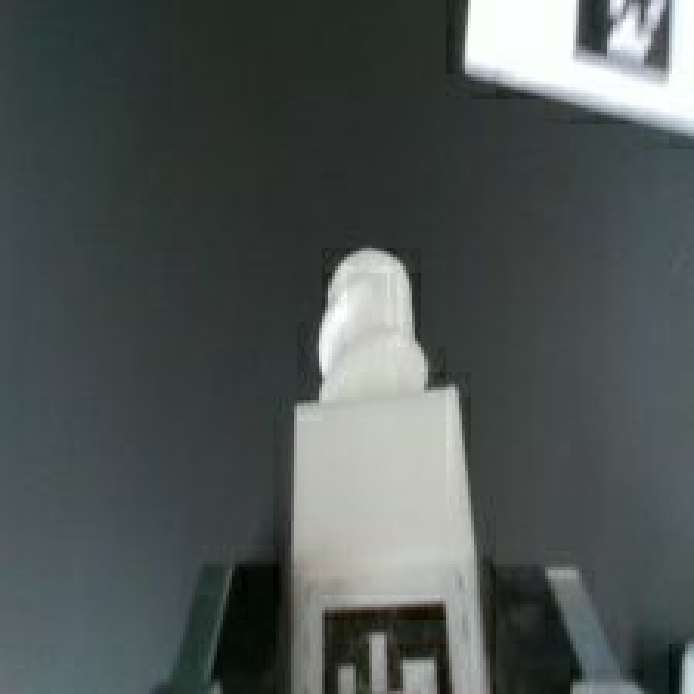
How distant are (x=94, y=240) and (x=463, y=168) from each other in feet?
0.577

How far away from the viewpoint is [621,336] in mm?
231

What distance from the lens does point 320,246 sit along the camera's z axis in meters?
0.233

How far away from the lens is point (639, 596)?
0.225 m

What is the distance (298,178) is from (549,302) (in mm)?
124

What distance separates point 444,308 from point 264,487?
9.7cm

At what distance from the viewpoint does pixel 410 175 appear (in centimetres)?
23.5

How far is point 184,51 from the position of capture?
0.237 metres

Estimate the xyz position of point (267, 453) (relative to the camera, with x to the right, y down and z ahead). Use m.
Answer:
(-0.039, 0.029, 0.226)

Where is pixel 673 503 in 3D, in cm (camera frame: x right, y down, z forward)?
(14.9, 4.2, 22.7)

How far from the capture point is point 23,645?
0.719 ft

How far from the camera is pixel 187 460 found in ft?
0.740

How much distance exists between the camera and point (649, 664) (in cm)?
22.3

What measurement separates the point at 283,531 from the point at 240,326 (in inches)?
2.25

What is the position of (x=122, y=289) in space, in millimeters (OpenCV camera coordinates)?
(-107, -14, 230)

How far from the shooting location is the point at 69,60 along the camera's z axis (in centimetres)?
23.6

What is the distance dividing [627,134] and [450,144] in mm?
85

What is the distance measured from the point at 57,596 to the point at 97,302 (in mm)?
77
